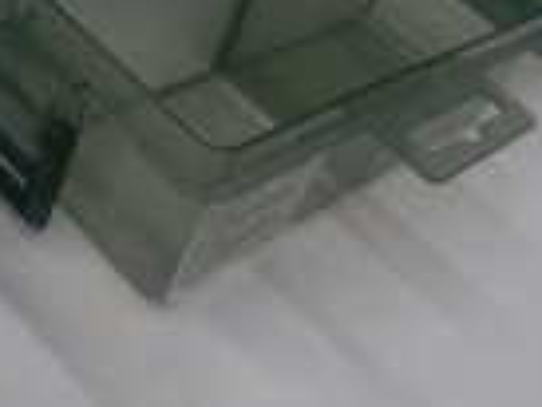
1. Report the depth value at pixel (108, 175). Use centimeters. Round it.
The depth is 15 cm.
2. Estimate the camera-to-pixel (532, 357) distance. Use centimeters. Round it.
I'd estimate 19 cm.
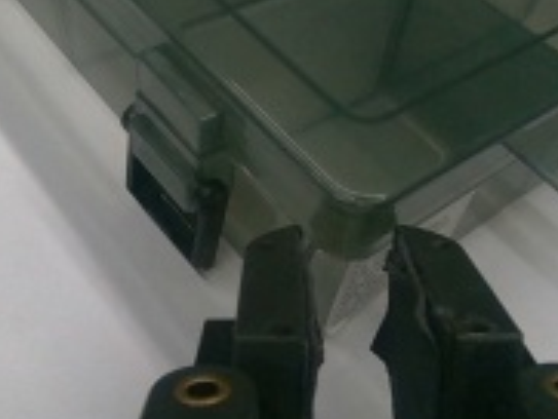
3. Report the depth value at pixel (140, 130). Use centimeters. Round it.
The depth is 12 cm.
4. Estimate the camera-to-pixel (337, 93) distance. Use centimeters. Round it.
I'd estimate 10 cm.
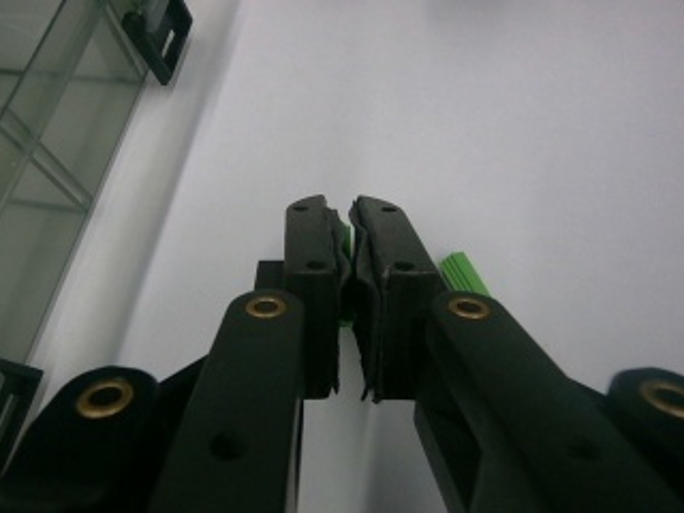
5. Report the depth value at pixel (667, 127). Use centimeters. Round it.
The depth is 14 cm.
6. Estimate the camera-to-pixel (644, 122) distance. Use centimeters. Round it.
I'd estimate 14 cm.
